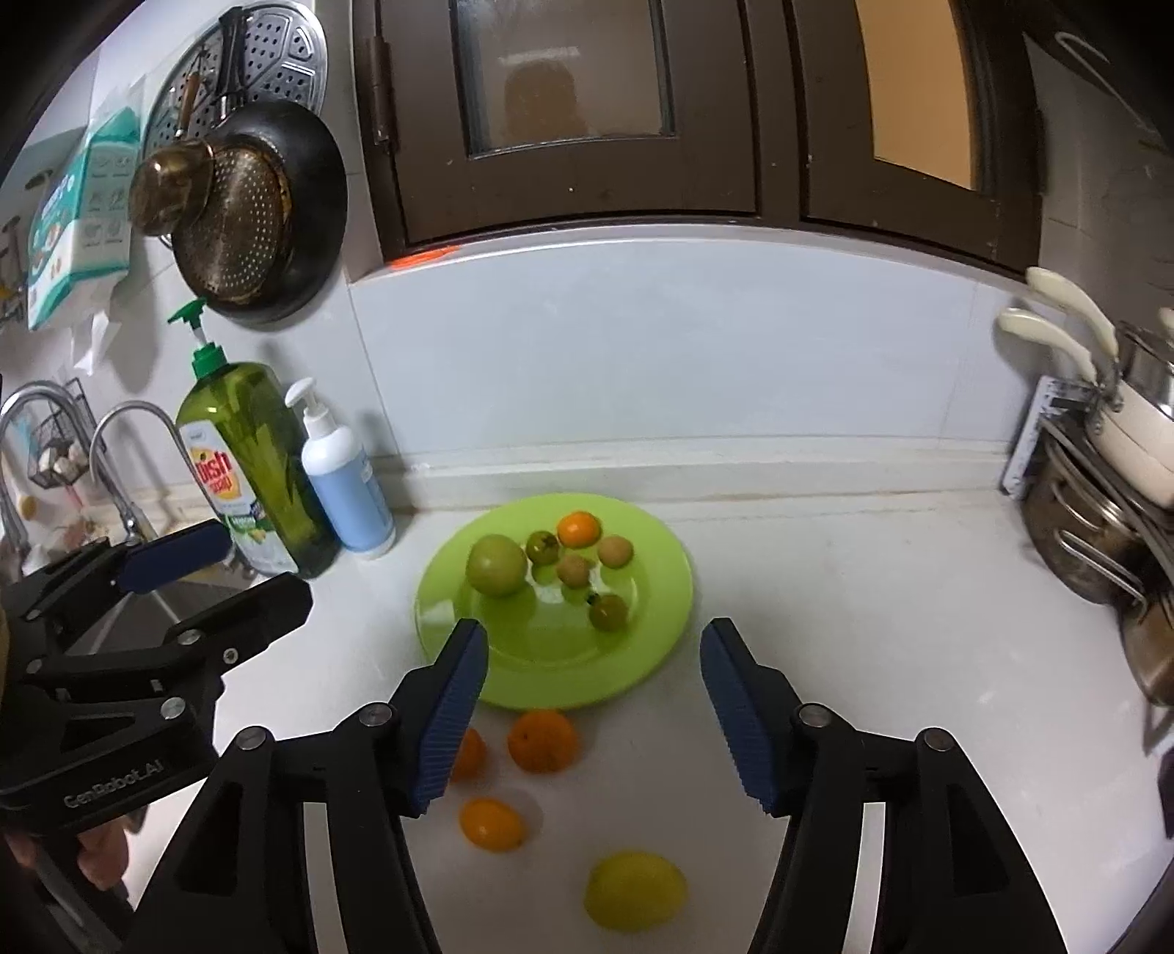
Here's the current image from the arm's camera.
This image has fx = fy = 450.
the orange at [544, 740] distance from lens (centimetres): 23.5
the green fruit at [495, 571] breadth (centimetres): 4.6
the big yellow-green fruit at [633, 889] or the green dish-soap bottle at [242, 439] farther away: green dish-soap bottle
